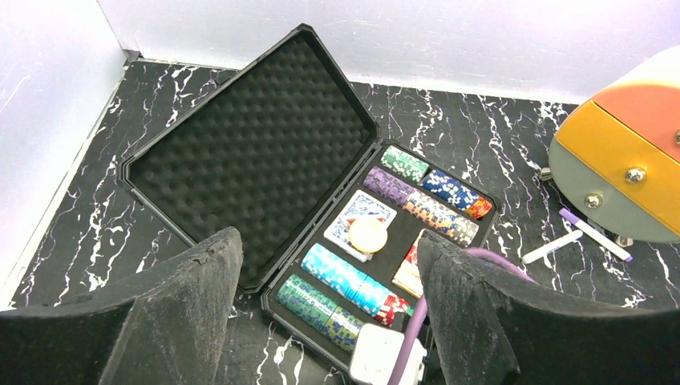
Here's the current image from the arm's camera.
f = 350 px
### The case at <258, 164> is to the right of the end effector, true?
No.

